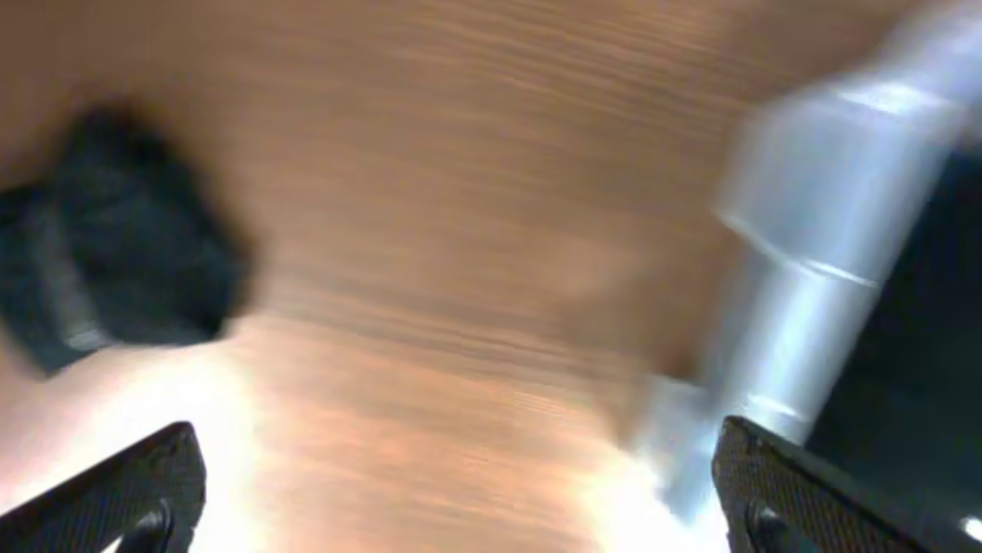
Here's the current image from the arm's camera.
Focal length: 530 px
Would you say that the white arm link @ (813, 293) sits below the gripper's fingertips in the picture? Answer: no
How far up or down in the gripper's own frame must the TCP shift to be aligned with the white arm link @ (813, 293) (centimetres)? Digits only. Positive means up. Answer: -8
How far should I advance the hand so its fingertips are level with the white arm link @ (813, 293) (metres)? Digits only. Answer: 0.20
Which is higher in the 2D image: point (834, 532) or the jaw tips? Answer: the jaw tips
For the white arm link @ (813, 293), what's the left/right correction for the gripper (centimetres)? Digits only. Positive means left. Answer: -21
